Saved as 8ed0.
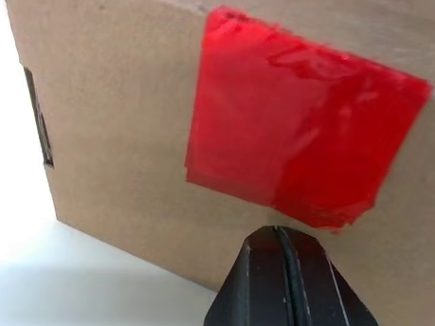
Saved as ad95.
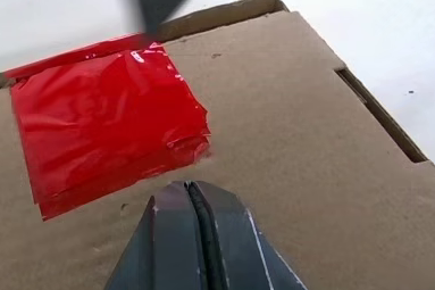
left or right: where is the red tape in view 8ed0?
right

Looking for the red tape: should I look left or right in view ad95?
left

